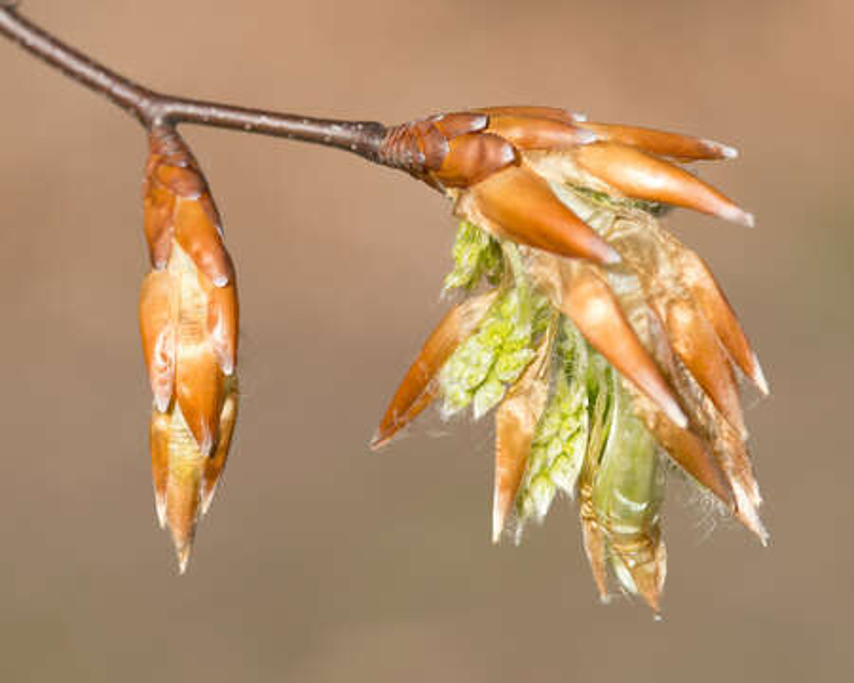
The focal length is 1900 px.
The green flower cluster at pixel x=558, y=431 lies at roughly 10 centimetres from the camera.
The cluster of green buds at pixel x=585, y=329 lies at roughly 9 centimetres from the camera.
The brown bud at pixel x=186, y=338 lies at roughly 9 centimetres from the camera.
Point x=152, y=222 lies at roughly 9 centimetres from the camera.
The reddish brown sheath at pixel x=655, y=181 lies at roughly 9 centimetres from the camera.
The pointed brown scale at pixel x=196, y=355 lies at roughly 9 centimetres from the camera.
